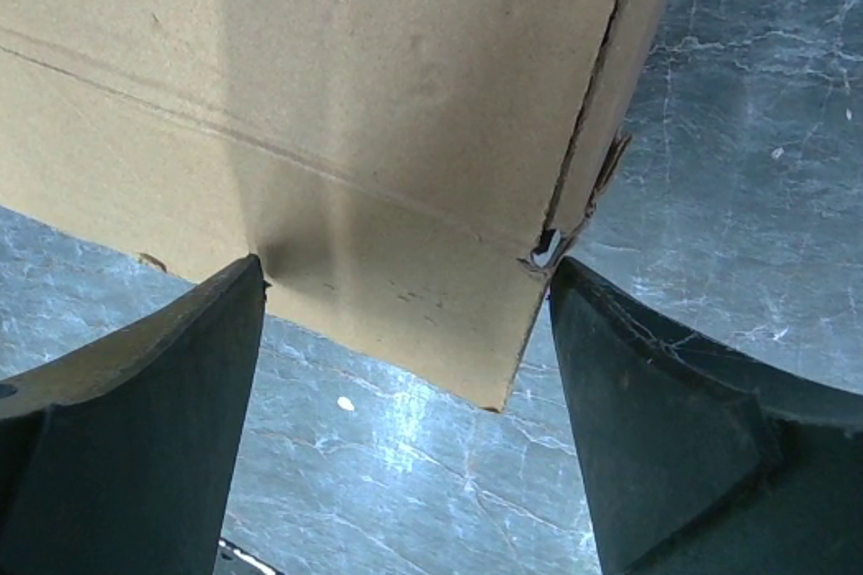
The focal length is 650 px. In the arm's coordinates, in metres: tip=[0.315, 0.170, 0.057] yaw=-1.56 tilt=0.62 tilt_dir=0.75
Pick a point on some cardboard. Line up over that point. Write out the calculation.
Cardboard: pixel (333, 42)
Spot straight below the gripper: (403, 274)
Error right in the image ≈ -0.005 m
Error up in the image ≈ 0.056 m
Image right, in the arm's axes = (cos(yaw), sin(yaw)) = (cos(-1.56), sin(-1.56)) = (0.011, -1.000)
Image up, in the arm's axes = (-sin(yaw), cos(yaw)) = (1.000, 0.011)
Move = error right × image right + error up × image up = -0.005 × (0.011, -1.000) + 0.056 × (1.000, 0.011) = (0.056, 0.006) m
Goal = tip + move = (0.315, 0.170) + (0.056, 0.006) = (0.371, 0.176) m
Distance to move = √(0.056² + 0.006²) = 0.056 m
Lined up to begin with (within 0.02 m)? 0.056 ≥ 0.02, so no
